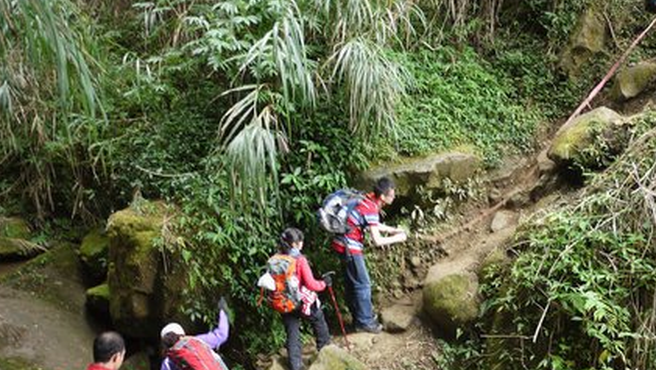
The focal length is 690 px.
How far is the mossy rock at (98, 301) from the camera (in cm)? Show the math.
Edge pixels: (103, 282), (103, 316)
Real size ≈ 34.2 cm
Apparent size = 316 − 282 = 34 px
Distance from the camera = focal length × real size / apparent size = 690 × 34.2 / 34 = 694.1 cm
